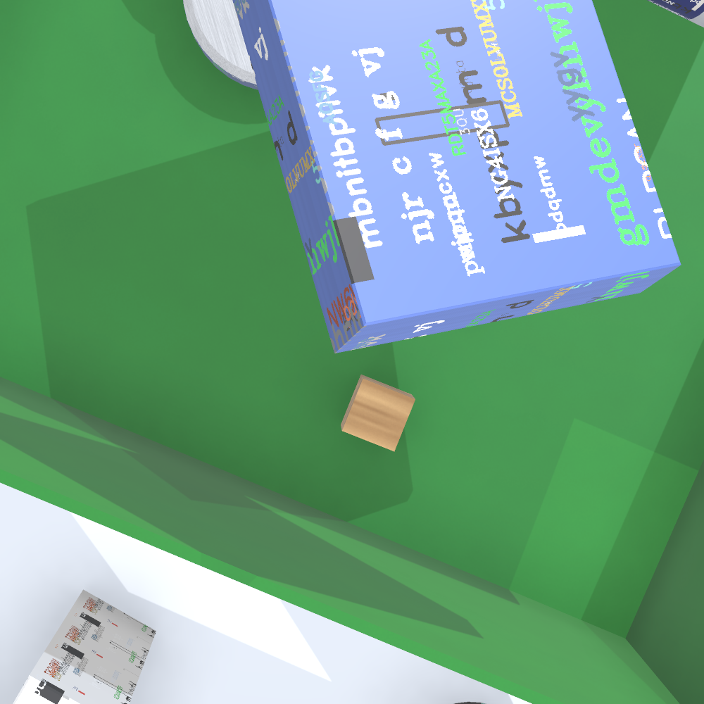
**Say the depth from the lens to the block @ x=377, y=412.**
79.3 cm.

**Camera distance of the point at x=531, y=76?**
61.9 cm.

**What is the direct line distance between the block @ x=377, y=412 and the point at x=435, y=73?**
22.5 cm.

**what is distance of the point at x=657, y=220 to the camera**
61.8 cm.

